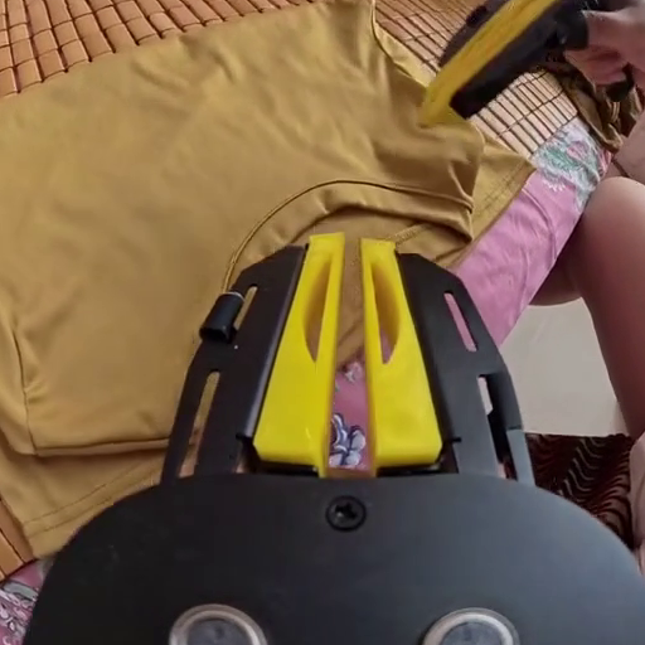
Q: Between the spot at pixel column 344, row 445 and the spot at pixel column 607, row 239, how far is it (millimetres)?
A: Close to 404 millimetres.
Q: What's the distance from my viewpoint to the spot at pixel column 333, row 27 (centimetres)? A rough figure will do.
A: Its depth is about 30 centimetres.
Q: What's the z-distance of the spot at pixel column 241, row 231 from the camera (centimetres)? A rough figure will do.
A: Its depth is about 23 centimetres.
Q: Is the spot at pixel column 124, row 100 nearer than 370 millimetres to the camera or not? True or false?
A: True.
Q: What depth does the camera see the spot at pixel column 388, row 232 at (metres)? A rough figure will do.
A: Estimated at 0.26 metres.
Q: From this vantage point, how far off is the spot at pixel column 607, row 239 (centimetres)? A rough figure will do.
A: Approximately 35 centimetres.
